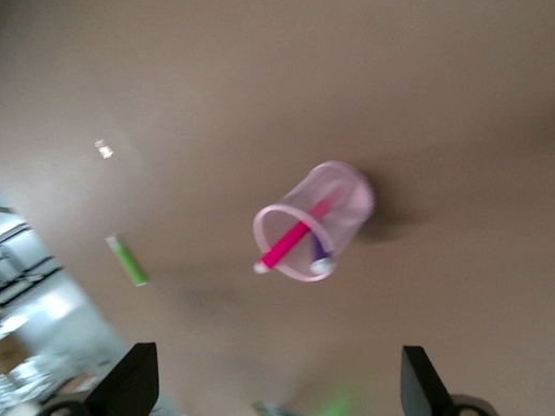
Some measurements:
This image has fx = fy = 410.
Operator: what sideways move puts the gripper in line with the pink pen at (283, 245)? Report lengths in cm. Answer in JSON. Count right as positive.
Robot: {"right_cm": -1.6}
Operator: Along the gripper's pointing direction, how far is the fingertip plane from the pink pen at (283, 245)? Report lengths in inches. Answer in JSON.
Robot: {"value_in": 10.8}
